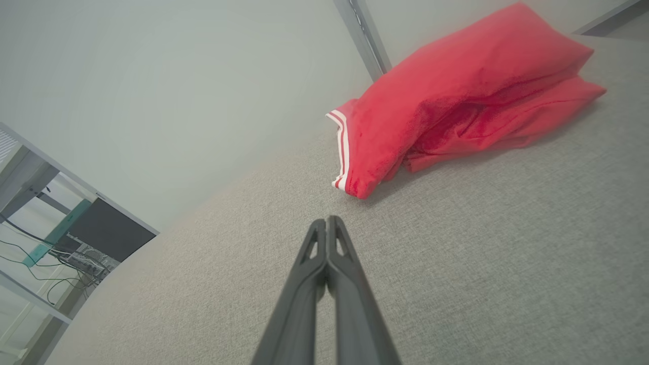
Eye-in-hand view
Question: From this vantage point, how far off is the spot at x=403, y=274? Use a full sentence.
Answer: The distance from the camera to the spot at x=403, y=274 is 7 in.

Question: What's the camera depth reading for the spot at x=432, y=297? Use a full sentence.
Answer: The camera is separated from the spot at x=432, y=297 by 6 in.

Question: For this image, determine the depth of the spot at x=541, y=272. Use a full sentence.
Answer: As far as I can tell, the spot at x=541, y=272 is 5 in from the camera.

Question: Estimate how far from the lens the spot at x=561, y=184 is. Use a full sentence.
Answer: From where the picture was taken, the spot at x=561, y=184 is about 6 in away.

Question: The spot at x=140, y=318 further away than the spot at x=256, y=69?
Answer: Nope.

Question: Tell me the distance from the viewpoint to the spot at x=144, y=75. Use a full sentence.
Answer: Relative to the camera, the spot at x=144, y=75 sits at a depth of 24 in.

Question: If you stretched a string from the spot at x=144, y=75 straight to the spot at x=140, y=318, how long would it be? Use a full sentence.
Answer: Measured in 3D, the distance from the spot at x=144, y=75 to the spot at x=140, y=318 is 22 in.

